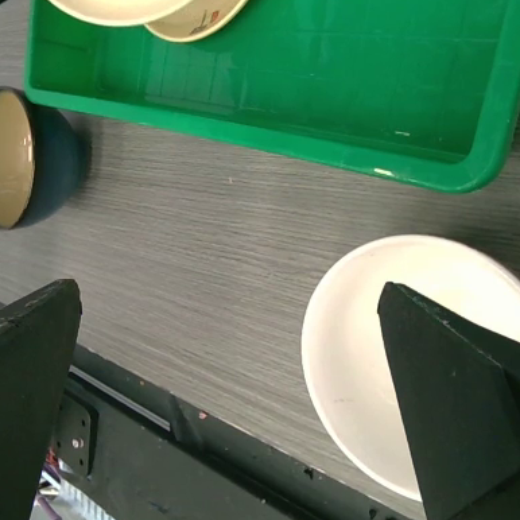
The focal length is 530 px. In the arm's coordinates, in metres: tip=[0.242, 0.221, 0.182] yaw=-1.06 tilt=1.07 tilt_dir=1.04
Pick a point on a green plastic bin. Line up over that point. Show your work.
Green plastic bin: pixel (376, 55)
Going straight down, the gripper lands at: (416, 266)
Gap right in the image ≈ -0.038 m
Gap up in the image ≈ 0.113 m
Image right, in the arm's axes = (cos(yaw), sin(yaw)) = (cos(-1.06), sin(-1.06)) = (0.489, -0.872)
Image up, in the arm's axes = (-sin(yaw), cos(yaw)) = (0.872, 0.489)
Move = gap right × image right + gap up × image up = -0.038 × (0.489, -0.872) + 0.113 × (0.872, 0.489) = (0.080, 0.088) m
New position = tip + move = (0.242, 0.221) + (0.080, 0.088) = (0.322, 0.309) m
Distance to move = √(0.080² + 0.088²) = 0.119 m
Lined up already (within 0.02 m)? 0.119 ≥ 0.02, so no
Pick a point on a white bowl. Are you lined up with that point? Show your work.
White bowl: pixel (346, 371)
Going straight down, the gripper lands at: (416, 266)
Gap right in the image ≈ -0.034 m
Gap up in the image ≈ -0.054 m
Image right, in the arm's axes = (cos(yaw), sin(yaw)) = (cos(-1.06), sin(-1.06)) = (0.489, -0.872)
Image up, in the arm's axes = (-sin(yaw), cos(yaw)) = (0.872, 0.489)
Move = gap right × image right + gap up × image up = -0.034 × (0.489, -0.872) + (-0.054) × (0.872, 0.489) = (-0.064, 0.003) m
New position = tip + move = (0.242, 0.221) + (-0.064, 0.003) = (0.178, 0.224) m
Distance to move = √((-0.064)² + 0.003²) = 0.064 m
Lined up (within 0.02 m)? 0.064 ≥ 0.02, so no
